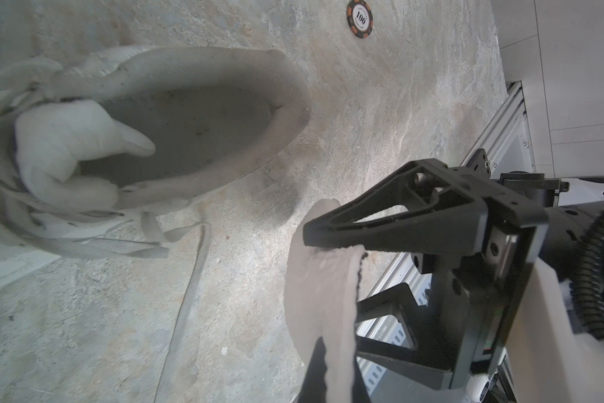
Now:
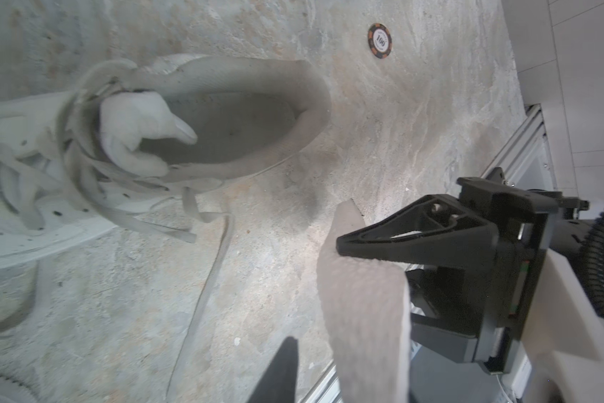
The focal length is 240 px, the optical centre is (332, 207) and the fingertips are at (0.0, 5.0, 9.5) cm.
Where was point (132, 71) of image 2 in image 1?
[57, 74]
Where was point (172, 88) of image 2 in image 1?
[115, 92]
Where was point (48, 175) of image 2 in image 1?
out of view
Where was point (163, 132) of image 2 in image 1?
[106, 150]
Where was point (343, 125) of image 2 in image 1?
[325, 114]
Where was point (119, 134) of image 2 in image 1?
[42, 162]
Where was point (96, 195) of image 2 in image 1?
[31, 228]
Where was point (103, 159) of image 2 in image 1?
[28, 192]
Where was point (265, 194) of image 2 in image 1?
[243, 196]
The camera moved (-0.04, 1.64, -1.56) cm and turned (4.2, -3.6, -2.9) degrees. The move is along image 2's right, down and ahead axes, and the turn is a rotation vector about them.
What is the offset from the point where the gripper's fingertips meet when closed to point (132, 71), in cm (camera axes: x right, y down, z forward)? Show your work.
Same point in image 1: (57, 74)
Lens distortion: small
With the camera's turn undone = (57, 74) rotated by (-4.2, 3.6, 2.9) degrees = (104, 92)
Shift in x = 104 - 132 = -28 px
Pixels from centre = 104 - 332 = -228 px
Depth = (focal length * move right - pixels from centre * move ahead) / shift = (240 * (-0.04) - (-228) * (-1.56)) / (-28) = (-9.6 - 355.68) / (-28) = -365.28 / (-28) = 13.0 cm
Right of the camera ~ -10.8 cm
Down from the camera ~ -6.9 cm
Offset = (right, down, depth) - fingertips = (-10.8, -6.9, 13.0) - (0.0, 5.0, 9.5) = (-10.8, -11.9, 3.5) cm
Is that point where the fingertips would close? no
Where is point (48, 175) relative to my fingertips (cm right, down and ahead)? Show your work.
Same point in image 1: out of view, so can't triangulate
Depth ~ 12.9 cm
Right of the camera = (x - centre x) * depth / focal length = (48 - 332) * 12.9 / 240 = -15.3 cm
Down from the camera = (y - centre y) * depth / focal length = (175 - 207) * 12.9 / 240 = -1.7 cm
Offset = (right, down, depth) - fingertips = (-15.3, -1.7, 12.9) - (0.0, 5.0, 9.5) = (-15.3, -6.7, 3.4) cm
Is that point where the fingertips would close? no
